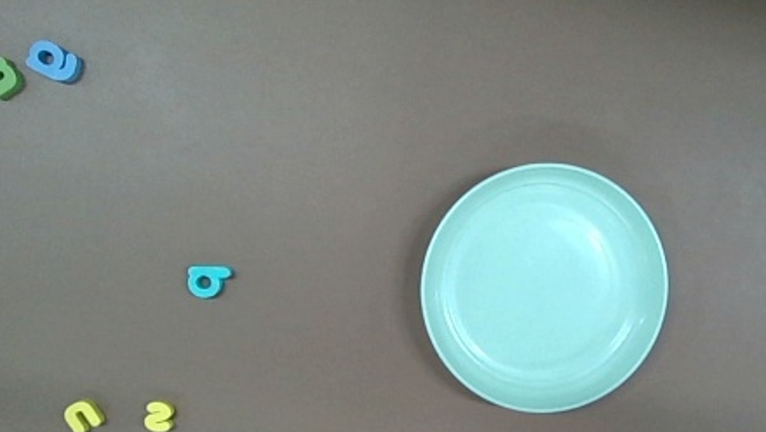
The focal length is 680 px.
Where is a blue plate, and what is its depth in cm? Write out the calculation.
Location: (545, 265)
Edge pixels: (544, 164), (544, 411)
Apparent size = 411 - 164 = 247 px
Real size ~ 19.9 cm
Depth = focal length * real size / apparent size = 680 * 19.9 / 247 = 54.8 cm
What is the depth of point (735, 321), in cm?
57.6
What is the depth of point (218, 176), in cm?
52.5
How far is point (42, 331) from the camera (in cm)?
53.0
